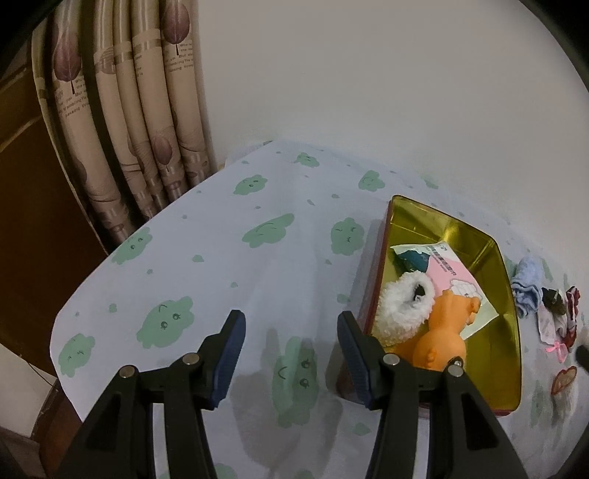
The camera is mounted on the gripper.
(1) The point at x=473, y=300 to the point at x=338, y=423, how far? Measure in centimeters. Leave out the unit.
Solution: 14.3
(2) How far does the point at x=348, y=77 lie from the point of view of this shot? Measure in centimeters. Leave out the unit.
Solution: 33.1
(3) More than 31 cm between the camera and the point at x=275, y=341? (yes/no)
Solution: no
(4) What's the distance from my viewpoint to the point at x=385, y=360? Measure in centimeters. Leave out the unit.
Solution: 7.3
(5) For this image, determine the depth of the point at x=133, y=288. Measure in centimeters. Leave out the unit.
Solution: 20.3
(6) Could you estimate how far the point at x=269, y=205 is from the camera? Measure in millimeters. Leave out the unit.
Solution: 311
